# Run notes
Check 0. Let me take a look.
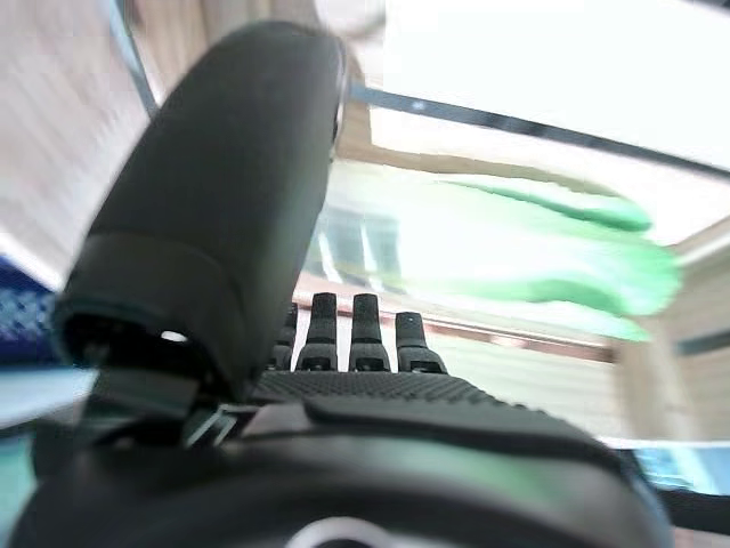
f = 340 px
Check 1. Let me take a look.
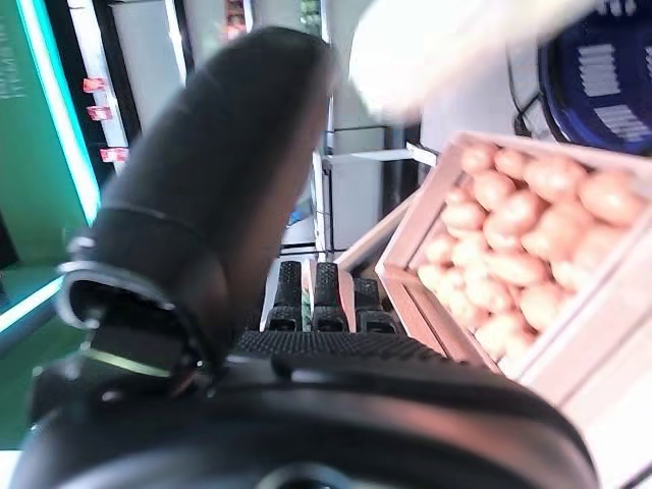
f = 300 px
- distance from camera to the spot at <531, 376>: 34.9 centimetres
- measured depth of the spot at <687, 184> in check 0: 20.6 centimetres
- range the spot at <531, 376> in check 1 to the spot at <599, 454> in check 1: 12.7 centimetres
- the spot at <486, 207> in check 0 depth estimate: 18.5 centimetres
